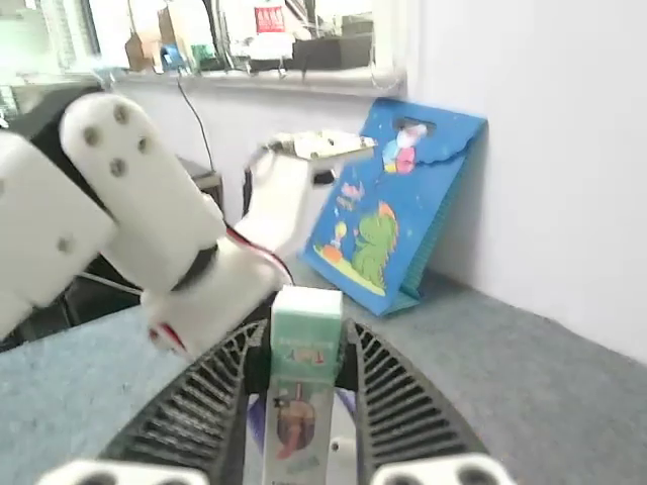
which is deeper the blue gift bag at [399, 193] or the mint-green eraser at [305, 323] the blue gift bag
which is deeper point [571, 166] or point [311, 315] point [571, 166]
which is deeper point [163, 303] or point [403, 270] point [403, 270]
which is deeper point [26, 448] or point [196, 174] point [196, 174]
